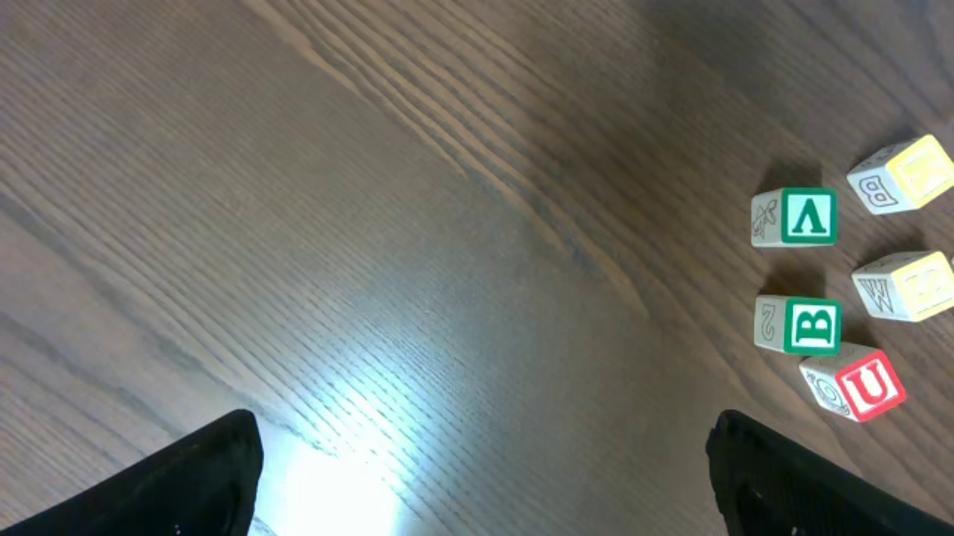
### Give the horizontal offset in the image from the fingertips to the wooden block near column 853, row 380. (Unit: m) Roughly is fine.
right by 0.20 m

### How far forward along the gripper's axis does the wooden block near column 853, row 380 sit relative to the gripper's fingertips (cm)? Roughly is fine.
13 cm

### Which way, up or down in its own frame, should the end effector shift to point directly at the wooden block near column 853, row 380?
down

